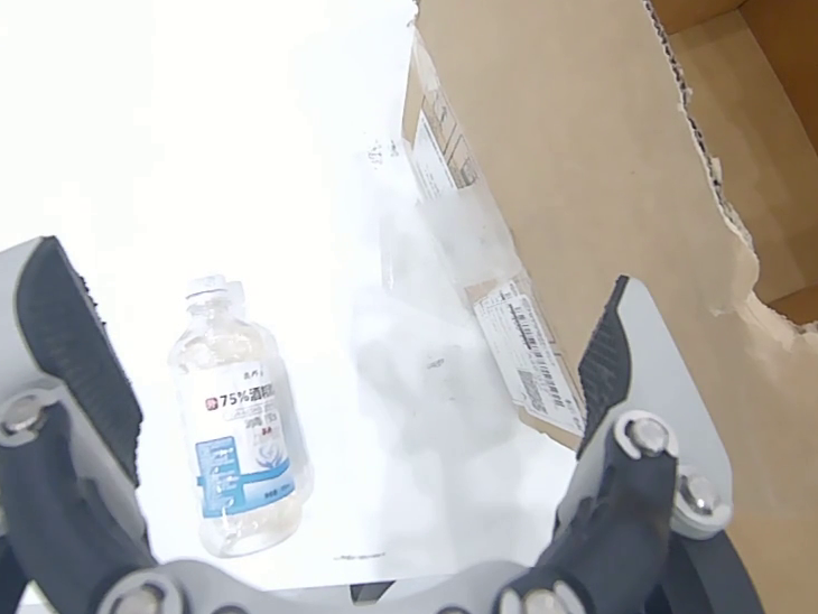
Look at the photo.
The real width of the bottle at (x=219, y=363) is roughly 2.4 inches.
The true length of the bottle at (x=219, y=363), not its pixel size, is 7.0 inches.
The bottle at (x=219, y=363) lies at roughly 13.6 inches from the camera.
